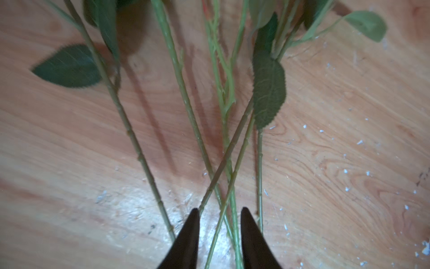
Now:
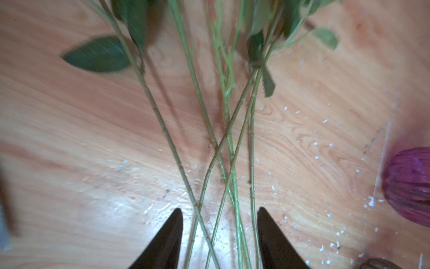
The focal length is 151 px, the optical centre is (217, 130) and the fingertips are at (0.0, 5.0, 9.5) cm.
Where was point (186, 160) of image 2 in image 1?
[174, 191]
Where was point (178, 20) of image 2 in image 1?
[162, 21]
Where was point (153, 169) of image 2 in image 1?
[136, 201]
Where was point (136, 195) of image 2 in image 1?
[117, 230]
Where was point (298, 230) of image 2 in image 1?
out of view
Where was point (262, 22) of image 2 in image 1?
[273, 7]
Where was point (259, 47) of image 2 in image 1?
[271, 44]
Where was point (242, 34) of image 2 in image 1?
[247, 32]
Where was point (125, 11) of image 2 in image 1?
[97, 14]
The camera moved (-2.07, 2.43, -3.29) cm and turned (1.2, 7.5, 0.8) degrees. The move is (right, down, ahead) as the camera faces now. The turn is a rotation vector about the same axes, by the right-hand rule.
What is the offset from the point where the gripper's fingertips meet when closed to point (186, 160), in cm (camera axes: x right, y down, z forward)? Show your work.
Match in image 1: (174, 191)
Lens distortion: small
Without the rotation = (174, 191) rotated by (-1.2, -7.5, -0.8) degrees = (152, 199)
Parallax in y = 199 - 160 = 39 px
Pixels from centre = 199 - 130 = 69 px
Depth = (focal length * move down - pixels from centre * move ahead) / parallax = (151 * 2.43 - 69 * (-3.29)) / 39 = (366.93 - (-227.01)) / 39 = 593.94 / 39 = 15.2 cm
Right of the camera = (x - centre x) * depth / focal length = (186 - 217) * 15.2 / 151 = -3.1 cm
Down from the camera = (y - centre y) * depth / focal length = (160 - 130) * 15.2 / 151 = 3.0 cm
Offset = (right, down, depth) - fingertips = (-3.1, 3.0, 15.2) - (0.0, 5.0, 9.5) = (-3.1, -2.0, 5.7) cm
Is that point where the fingertips would close? no
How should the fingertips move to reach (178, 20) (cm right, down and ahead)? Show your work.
Match in image 1: (162, 21)
Lens distortion: small
Without the rotation = (162, 21) rotated by (-1.2, -7.5, -0.8) degrees = (138, 20)
Parallax in x = 138 - 178 = -40 px
Pixels from centre = 138 - 217 = -79 px
Depth = (focal length * move right - pixels from centre * move ahead) / parallax = (151 * (-2.07) - (-79) * (-3.29)) / (-40) = (-312.57 - 259.91) / (-40) = -572.48 / (-40) = 14.3 cm
Right of the camera ~ -3.7 cm
Down from the camera ~ -9.8 cm
Offset = (right, down, depth) - fingertips = (-3.7, -9.8, 14.3) - (0.0, 5.0, 9.5) = (-3.7, -14.8, 4.8) cm
Is that point where the fingertips would close? no
